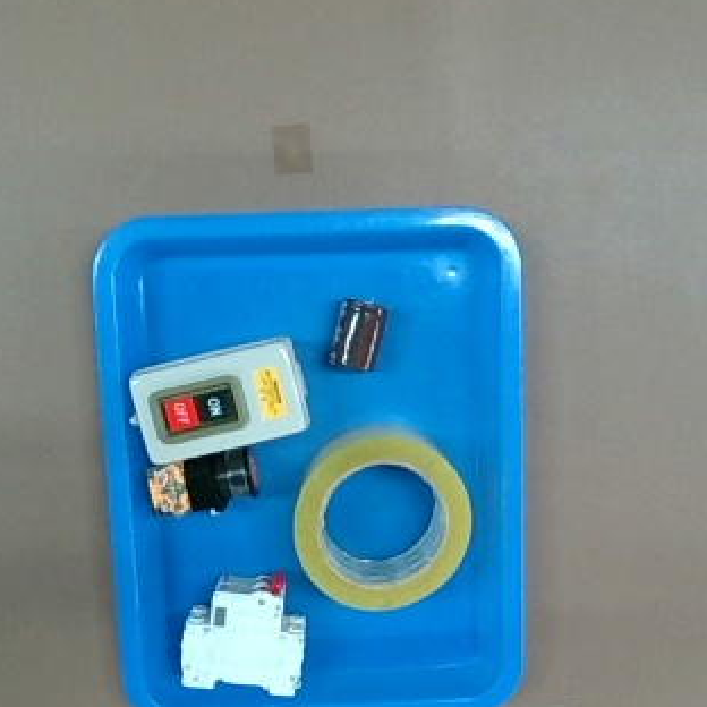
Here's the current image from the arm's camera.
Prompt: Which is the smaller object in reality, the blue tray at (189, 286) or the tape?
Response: The tape.

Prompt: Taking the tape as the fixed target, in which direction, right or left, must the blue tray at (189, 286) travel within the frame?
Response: Right.

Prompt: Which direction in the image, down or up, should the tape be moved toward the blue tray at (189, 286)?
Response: Up.

